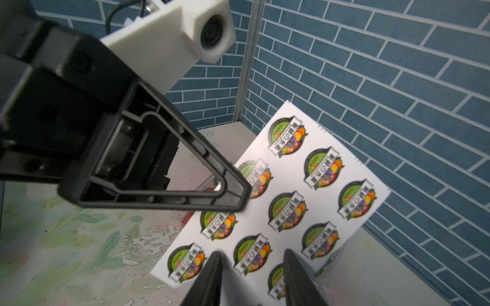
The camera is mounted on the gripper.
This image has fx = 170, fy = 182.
For alignment with the sticker sheet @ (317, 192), what lateral step should the arm take? Use centimeters. Answer in a sentence.
Relative to the jaws, the side-to-side position of the sticker sheet is 3.9cm to the right.
How far is it, along the gripper's heading, from the fingertips to the sticker sheet? Use centimeters. Answer in a sentence.
The forward offset of the sticker sheet from the gripper's fingertips along the gripper's pointing direction is 1.8cm.
